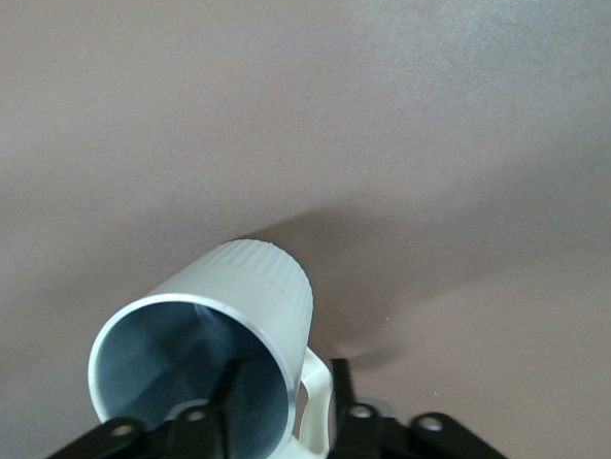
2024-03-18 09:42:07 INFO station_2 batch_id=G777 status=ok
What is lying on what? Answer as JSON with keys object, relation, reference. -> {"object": "white mug", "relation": "on", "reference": "plain grey-brown surface"}
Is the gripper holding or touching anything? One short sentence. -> It isn't clearly holding anything, but its fingers are close to the white mug's rim and handle.
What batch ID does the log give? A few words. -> G777
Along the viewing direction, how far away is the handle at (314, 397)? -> I'd estimate 21.3 cm.
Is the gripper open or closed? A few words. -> Open, fingers apart
